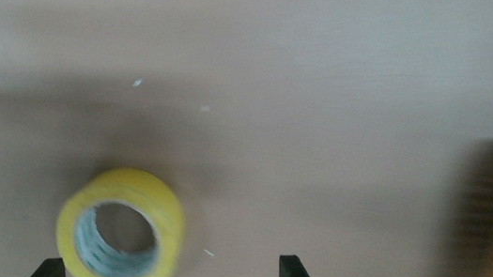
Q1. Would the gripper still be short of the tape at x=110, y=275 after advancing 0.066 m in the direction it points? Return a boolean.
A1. True

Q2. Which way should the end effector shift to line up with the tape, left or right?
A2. Left

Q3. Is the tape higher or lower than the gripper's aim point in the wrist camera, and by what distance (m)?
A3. Down: 0.088 m

